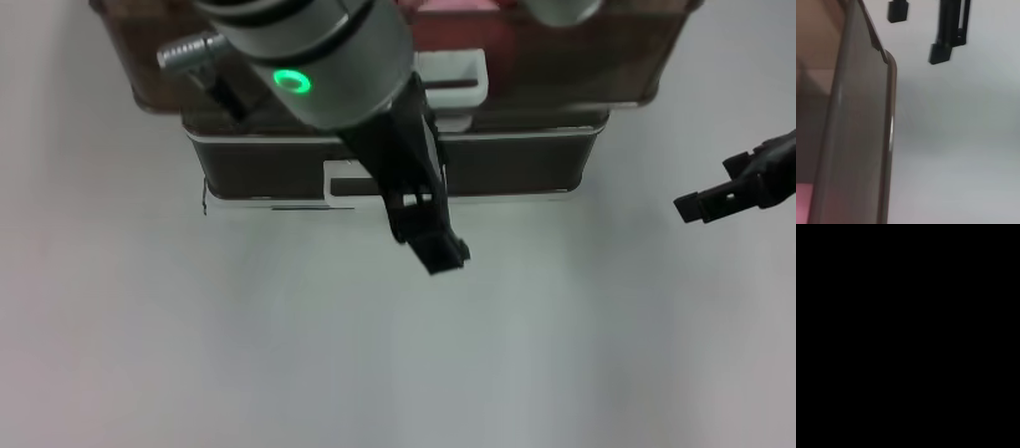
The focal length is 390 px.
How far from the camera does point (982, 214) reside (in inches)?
14.08

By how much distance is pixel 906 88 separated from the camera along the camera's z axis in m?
0.402

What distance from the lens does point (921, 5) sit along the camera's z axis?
16.88 inches

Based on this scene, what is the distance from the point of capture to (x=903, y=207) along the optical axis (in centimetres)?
37.0

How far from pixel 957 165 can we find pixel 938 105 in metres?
0.064

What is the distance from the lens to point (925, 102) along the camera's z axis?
394 mm

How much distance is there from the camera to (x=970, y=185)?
1.199 ft

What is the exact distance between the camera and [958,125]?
382mm

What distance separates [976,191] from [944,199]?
32 mm

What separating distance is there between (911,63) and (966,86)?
6.3cm

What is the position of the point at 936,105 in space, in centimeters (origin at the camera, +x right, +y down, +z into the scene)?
(2.9, -0.7, 39.2)

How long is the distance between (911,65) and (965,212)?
160mm

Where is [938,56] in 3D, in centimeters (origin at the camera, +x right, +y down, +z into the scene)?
(2.6, -4.8, 34.0)

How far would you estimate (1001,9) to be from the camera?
1.343 ft

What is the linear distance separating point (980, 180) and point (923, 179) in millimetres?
55

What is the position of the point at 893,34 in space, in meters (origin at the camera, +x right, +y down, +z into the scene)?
(-0.015, -0.083, 0.424)

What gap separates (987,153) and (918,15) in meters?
0.169

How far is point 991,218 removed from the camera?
0.356m
